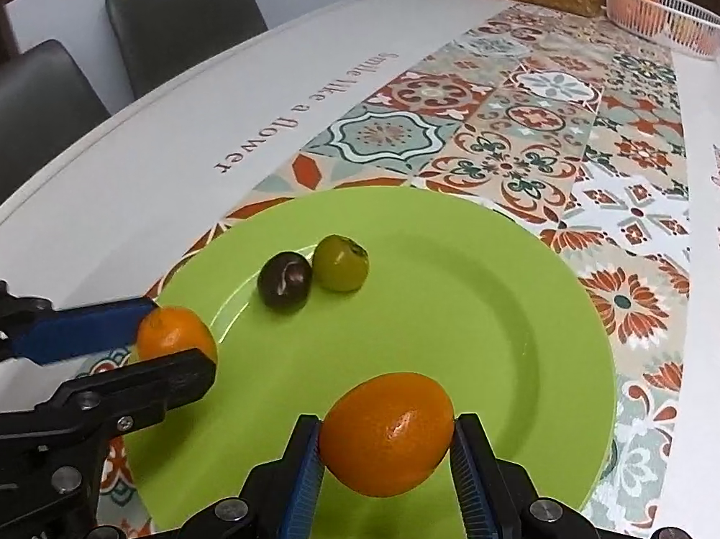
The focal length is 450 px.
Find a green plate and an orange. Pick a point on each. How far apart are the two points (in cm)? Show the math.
Green plate: at (462, 300), depth ≈ 21.8 cm
Orange: at (387, 433), depth ≈ 10.8 cm
Difference across the image ≈ 5.1 cm
Depth difference = 21.8 - 10.8 = 11.0 cm
Total distance = √(difference across the image² + depth difference²) = √(5.1² + 11.0²) = 12.1 cm
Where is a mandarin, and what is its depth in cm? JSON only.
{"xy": [171, 329], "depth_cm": 14.5}
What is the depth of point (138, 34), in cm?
71.5
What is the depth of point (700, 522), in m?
0.144
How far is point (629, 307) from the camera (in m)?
0.218
